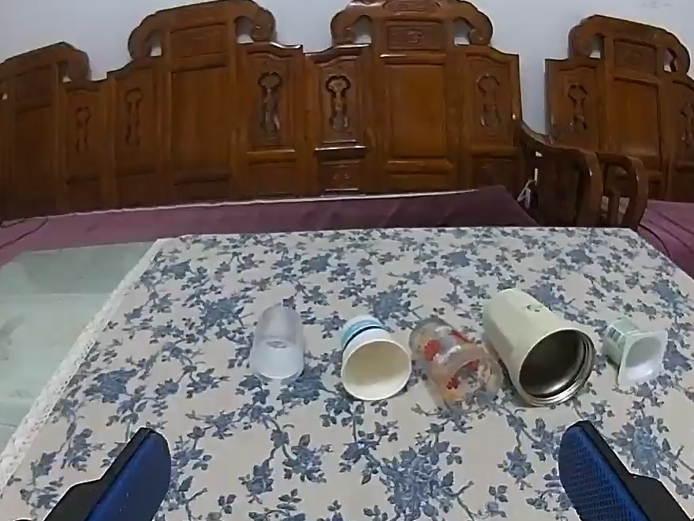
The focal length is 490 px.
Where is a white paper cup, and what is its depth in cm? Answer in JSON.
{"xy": [373, 356], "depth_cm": 48.3}
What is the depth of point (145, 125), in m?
1.468
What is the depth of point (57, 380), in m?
0.507
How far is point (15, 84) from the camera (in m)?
1.387
